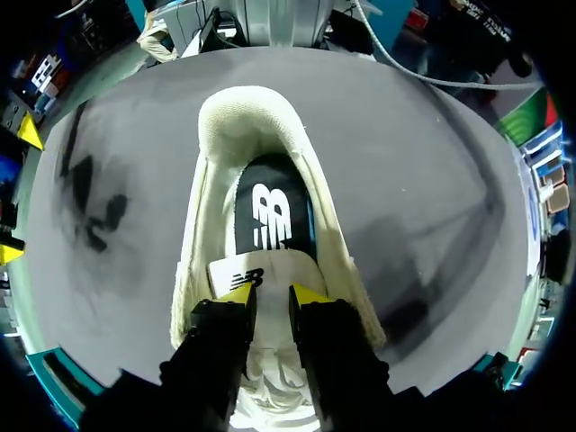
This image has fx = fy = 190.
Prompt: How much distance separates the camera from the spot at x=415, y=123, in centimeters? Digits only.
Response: 20.8

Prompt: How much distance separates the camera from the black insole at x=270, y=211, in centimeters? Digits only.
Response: 13.1

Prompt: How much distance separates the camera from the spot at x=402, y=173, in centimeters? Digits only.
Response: 19.1

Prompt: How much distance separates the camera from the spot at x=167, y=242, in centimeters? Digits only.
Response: 16.8

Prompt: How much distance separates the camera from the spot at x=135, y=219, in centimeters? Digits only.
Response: 17.0

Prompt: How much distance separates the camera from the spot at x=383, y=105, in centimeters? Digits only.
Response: 21.0

